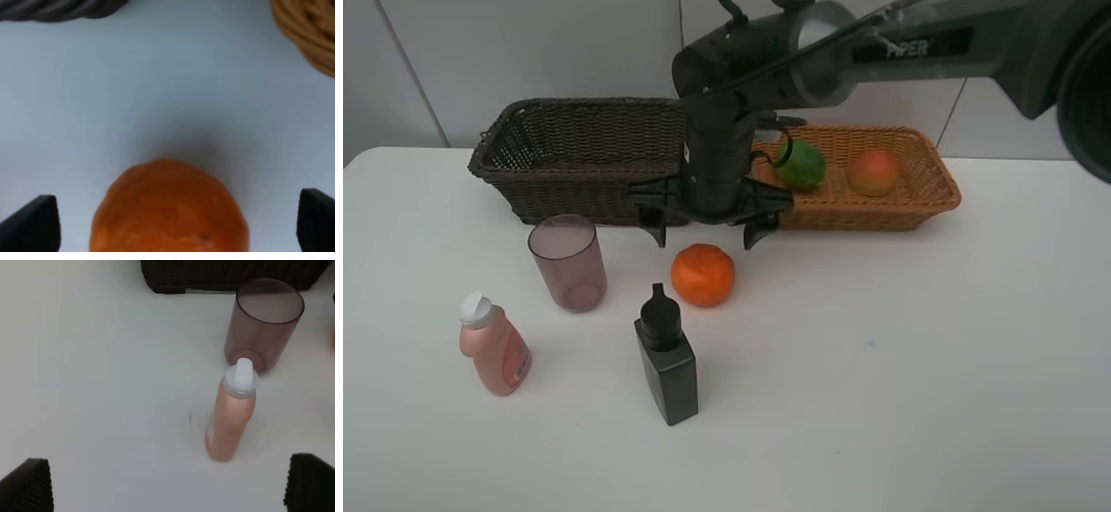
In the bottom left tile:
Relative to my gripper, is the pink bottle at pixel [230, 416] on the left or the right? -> From what I can see, right.
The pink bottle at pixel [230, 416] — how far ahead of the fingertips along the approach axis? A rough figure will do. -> 7 in more.
